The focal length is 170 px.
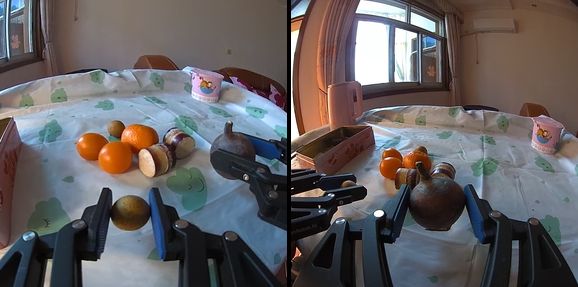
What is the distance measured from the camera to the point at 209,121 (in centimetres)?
32.1

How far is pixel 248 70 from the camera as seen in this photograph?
2269 mm

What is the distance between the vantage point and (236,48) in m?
2.227

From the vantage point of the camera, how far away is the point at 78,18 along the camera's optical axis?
5.883ft

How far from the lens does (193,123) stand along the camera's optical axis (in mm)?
298

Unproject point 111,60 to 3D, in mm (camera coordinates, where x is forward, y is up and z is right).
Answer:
(2236, 1261, -453)

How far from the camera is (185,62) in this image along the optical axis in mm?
2350

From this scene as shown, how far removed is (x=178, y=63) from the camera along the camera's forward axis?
7.727 ft

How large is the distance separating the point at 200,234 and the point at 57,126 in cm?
27.6

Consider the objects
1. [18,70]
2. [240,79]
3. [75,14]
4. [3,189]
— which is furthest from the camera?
[240,79]

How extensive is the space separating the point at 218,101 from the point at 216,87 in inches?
2.21

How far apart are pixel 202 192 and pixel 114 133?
0.146 metres

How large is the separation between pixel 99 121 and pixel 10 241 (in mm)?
233

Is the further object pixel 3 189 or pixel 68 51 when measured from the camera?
pixel 68 51

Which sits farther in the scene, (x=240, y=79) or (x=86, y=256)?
(x=240, y=79)

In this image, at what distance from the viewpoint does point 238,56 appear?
90.59 inches

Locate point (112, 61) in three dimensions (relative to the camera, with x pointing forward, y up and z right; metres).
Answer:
(2.245, 1.241, -0.442)

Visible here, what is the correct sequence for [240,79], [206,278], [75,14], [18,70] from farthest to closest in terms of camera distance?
[240,79] → [75,14] → [18,70] → [206,278]

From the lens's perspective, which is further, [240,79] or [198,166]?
[240,79]

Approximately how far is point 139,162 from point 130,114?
0.160m

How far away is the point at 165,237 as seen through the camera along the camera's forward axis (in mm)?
70

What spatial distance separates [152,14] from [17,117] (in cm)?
249.5

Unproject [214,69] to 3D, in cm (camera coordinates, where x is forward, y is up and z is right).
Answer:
(243.1, 126.2, 123.3)
